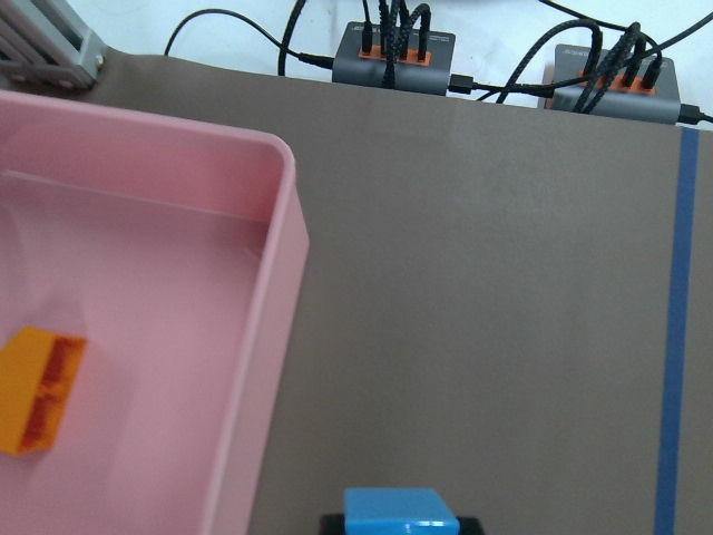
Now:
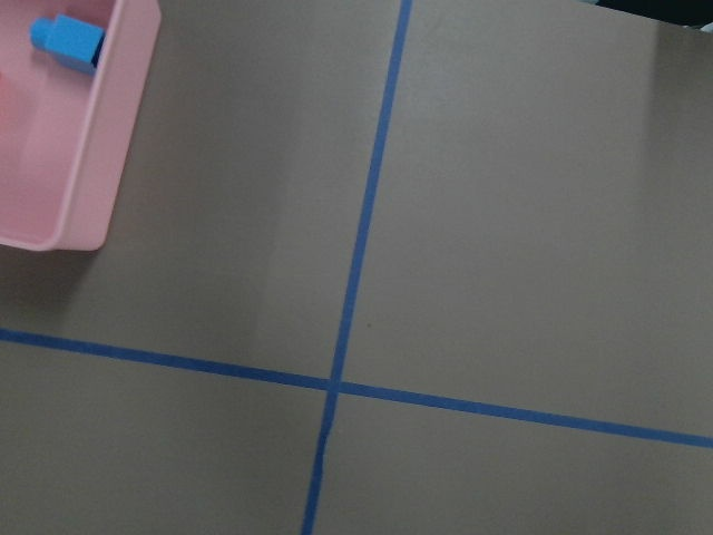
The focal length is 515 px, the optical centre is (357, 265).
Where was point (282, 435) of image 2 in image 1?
out of view
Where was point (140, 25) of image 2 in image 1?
[289, 282]
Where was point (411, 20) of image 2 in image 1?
[699, 220]
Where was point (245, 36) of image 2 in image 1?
[435, 263]
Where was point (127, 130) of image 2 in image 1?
[262, 435]
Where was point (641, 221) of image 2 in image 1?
out of view
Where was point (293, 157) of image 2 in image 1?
[523, 463]
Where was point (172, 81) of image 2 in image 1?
[327, 340]
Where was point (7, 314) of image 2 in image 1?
out of view
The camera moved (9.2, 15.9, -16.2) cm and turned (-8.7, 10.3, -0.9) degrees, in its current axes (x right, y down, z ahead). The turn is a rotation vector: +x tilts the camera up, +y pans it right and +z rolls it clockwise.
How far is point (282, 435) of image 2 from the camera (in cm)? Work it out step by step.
In image 1: out of view, so can't triangulate
Depth ≈ 44.1 cm
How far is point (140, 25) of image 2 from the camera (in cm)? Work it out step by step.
In image 1: (289, 282)
Lens distortion: small
With the camera's turn undone = (289, 282) rotated by (8.7, -10.3, 0.9) degrees = (191, 200)
Disparity in y = 200 - 25 = 175 px
Pixels from centre = 200 - 265 = -65 px
Depth = (focal length * move down - pixels from centre * move ahead) / disparity = (515 * 15.9 - (-65) * (-16.2)) / 175 = (8188.5 - 1053) / 175 = 7135.5 / 175 = 40.8 cm
